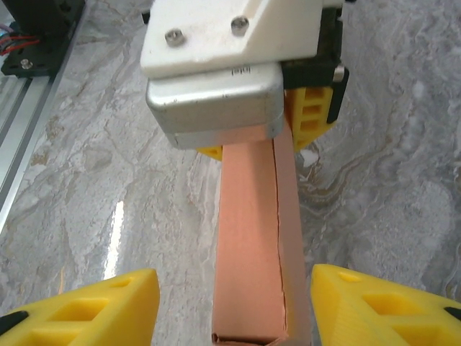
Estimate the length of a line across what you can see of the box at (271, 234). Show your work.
True size ~ 4.3 cm
Opposite edges: (218, 234), (301, 234)
Size in pixels = 301 - 218 = 83 px
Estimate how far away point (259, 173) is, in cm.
15.0
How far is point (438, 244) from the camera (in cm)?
23.6
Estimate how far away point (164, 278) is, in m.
0.226
